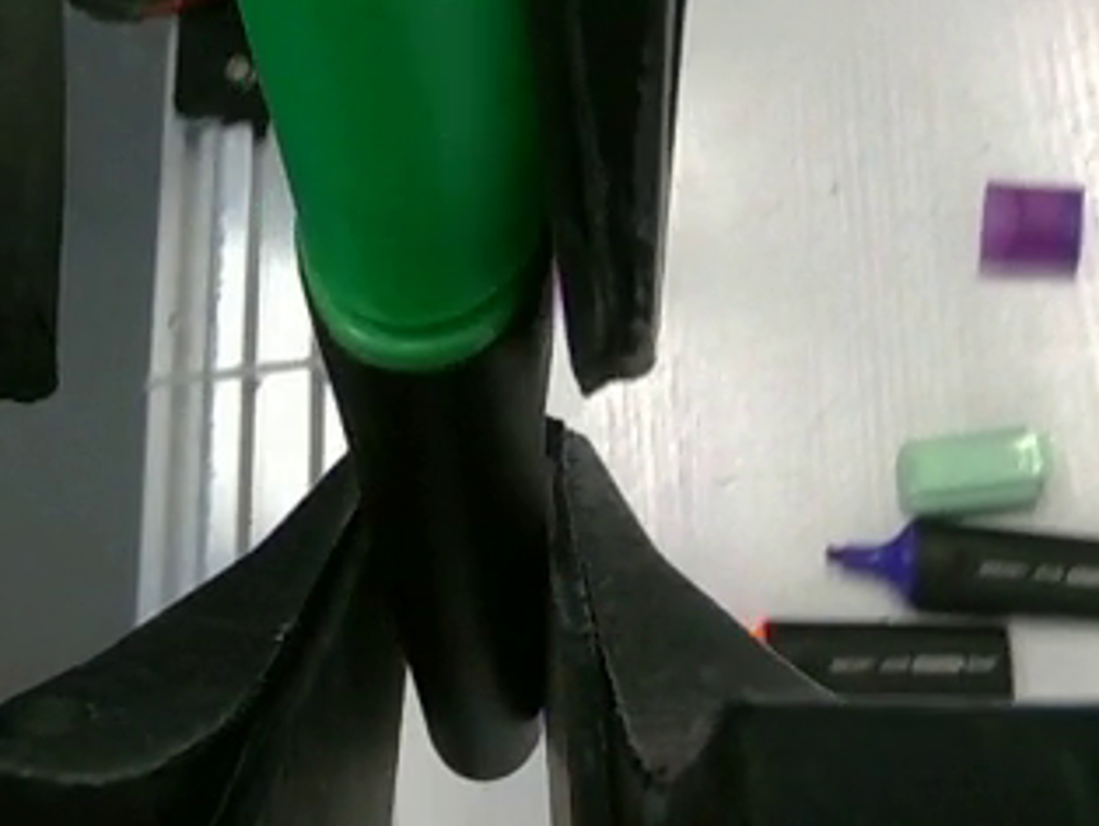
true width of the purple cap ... 3.1 cm
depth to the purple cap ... 43.8 cm
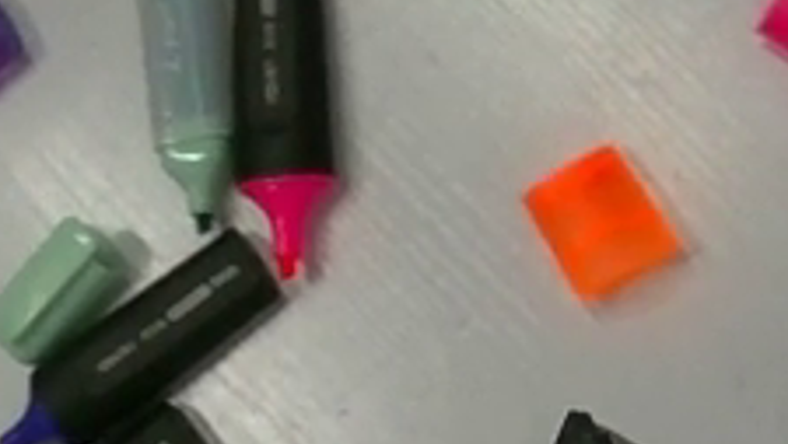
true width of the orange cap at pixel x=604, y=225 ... 2.5 cm
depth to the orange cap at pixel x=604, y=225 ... 33.1 cm
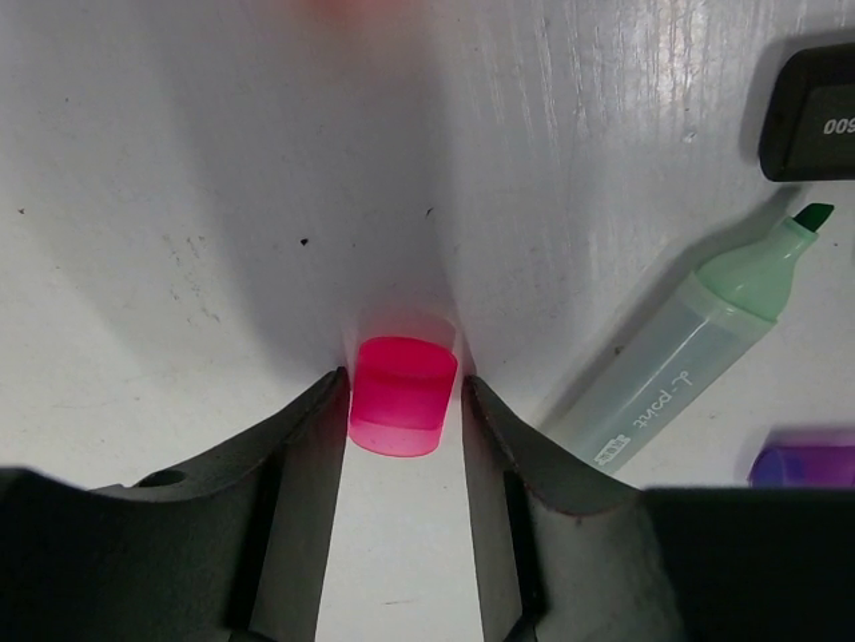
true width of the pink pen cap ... 2.6 cm
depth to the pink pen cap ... 13.5 cm
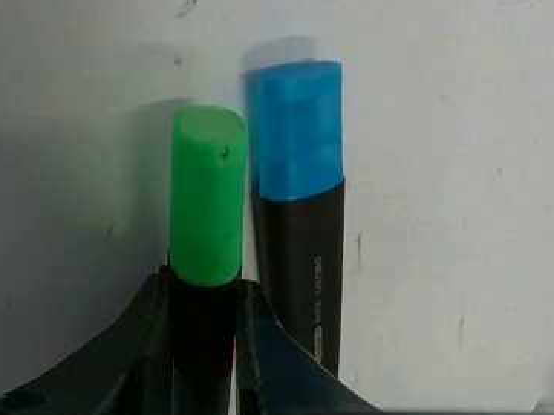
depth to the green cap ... 11.8 cm
